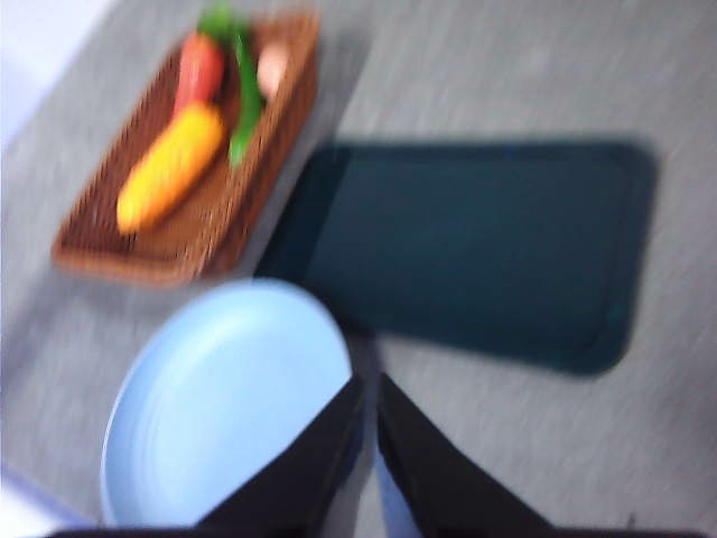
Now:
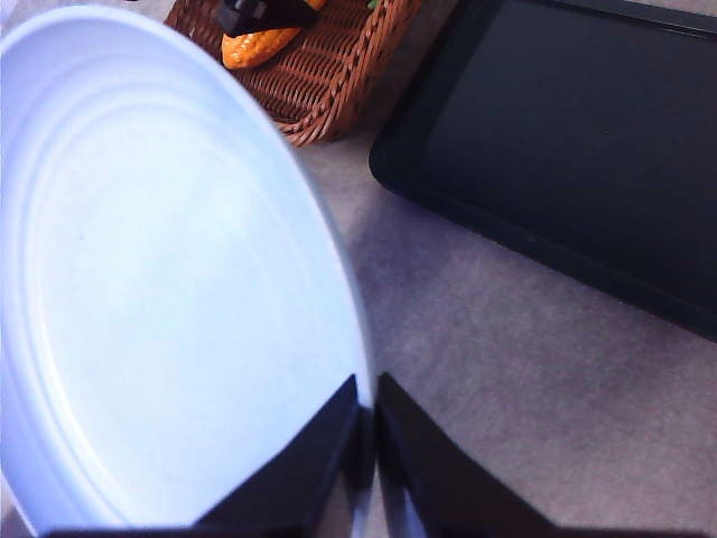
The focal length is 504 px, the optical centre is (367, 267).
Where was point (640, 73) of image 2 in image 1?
[443, 182]
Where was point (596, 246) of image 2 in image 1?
[435, 315]
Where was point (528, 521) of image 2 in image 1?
on the gripper
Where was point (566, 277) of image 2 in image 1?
[418, 346]
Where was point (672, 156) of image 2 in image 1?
[476, 236]
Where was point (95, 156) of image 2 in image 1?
out of view
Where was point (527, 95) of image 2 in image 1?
[367, 213]
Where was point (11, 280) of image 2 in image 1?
out of view
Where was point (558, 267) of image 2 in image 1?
[410, 339]
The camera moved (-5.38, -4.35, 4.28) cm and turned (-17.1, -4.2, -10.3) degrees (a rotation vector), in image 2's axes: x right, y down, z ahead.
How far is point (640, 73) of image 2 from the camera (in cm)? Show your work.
In image 1: (443, 182)
Lens distortion: small
Corrected for the turn = (443, 182) rotated by (17.1, 4.2, 10.3) degrees = (521, 33)
Disparity in x = 521 - 640 = -119 px
Pixels from centre = 521 - 367 = 154 px
Depth = (focal length * move right - pixels from centre * move ahead) / disparity = (504 * (-5.38) - 154 * 4.28) / (-119) = (-2711.52 - 659.12) / (-119) = -3370.64 / (-119) = 28.3 cm
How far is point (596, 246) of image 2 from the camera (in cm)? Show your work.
In image 1: (435, 315)
Lens distortion: small
Corrected for the turn = (435, 315) rotated by (17.1, 4.2, 10.3) degrees = (478, 179)
Disparity in x = 478 - 596 = -118 px
Pixels from centre = 478 - 367 = 111 px
Depth = (focal length * move right - pixels from centre * move ahead) / disparity = (504 * (-5.38) - 111 * 4.28) / (-118) = (-2711.52 - 475.08) / (-118) = -3186.6 / (-118) = 27.0 cm
